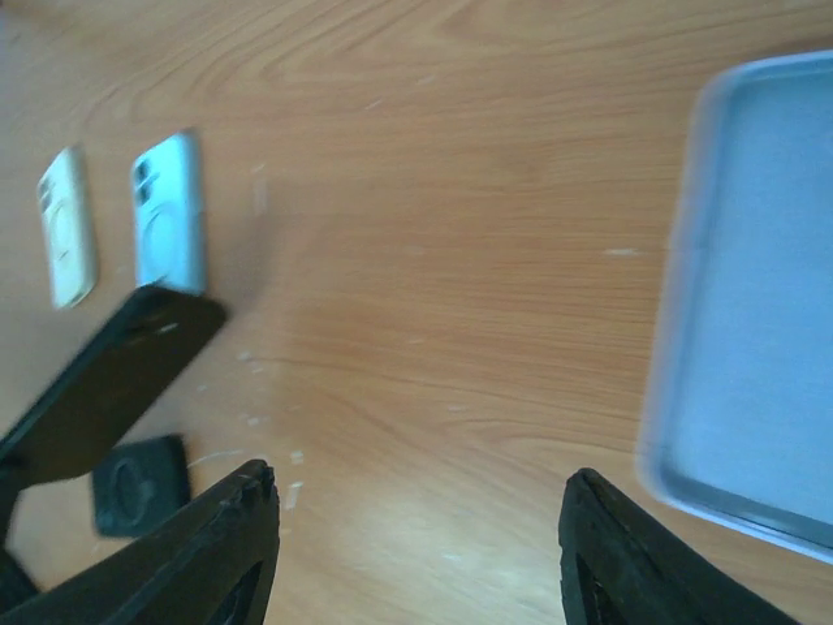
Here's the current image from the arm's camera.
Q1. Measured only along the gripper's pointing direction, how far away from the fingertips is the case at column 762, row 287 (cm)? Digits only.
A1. 8.1

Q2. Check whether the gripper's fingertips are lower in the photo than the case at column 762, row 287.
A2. yes

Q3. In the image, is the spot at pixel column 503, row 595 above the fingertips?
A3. no

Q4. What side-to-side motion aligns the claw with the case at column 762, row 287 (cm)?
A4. 11.0 right

